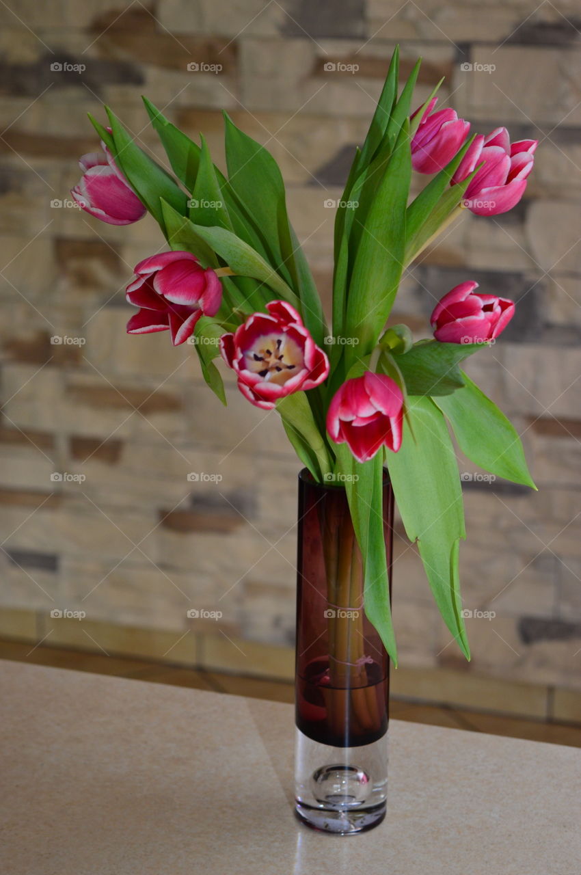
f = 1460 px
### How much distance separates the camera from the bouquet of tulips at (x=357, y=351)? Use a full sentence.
The camera sees the bouquet of tulips at (x=357, y=351) at a depth of 40.3 inches.

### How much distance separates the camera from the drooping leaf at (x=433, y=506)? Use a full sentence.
The camera sees the drooping leaf at (x=433, y=506) at a depth of 40.2 inches.

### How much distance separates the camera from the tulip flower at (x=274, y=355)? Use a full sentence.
The camera sees the tulip flower at (x=274, y=355) at a depth of 35.8 inches.

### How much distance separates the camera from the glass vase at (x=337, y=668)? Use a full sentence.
The camera sees the glass vase at (x=337, y=668) at a depth of 41.4 inches.

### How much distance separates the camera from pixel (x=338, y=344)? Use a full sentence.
The camera sees pixel (x=338, y=344) at a depth of 40.8 inches.

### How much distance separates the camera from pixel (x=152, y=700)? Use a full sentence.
The camera sees pixel (x=152, y=700) at a depth of 49.6 inches.

